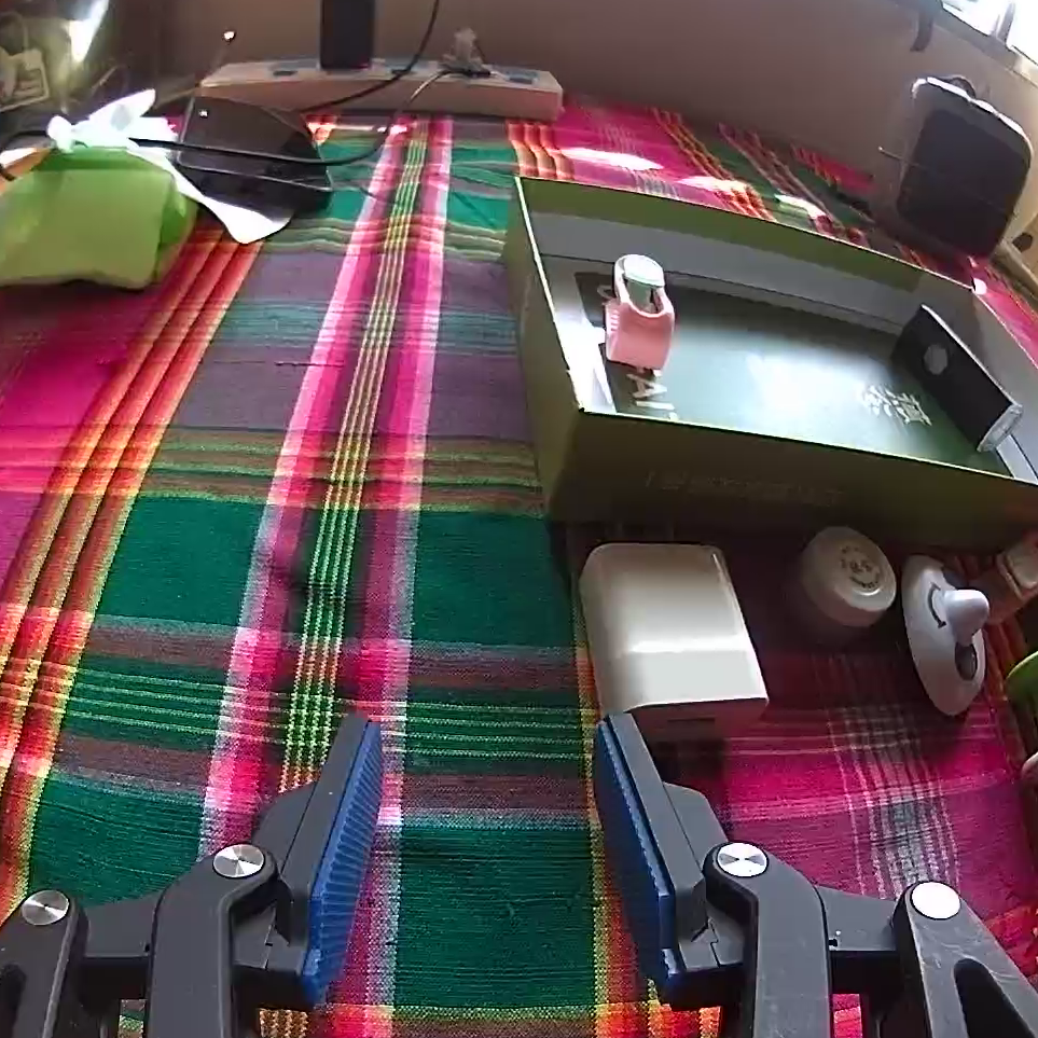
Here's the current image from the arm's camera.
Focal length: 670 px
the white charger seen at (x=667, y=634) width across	33 millimetres
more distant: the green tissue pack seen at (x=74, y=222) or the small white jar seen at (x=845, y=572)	the green tissue pack
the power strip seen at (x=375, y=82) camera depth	358 millimetres
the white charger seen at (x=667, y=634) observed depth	130 millimetres
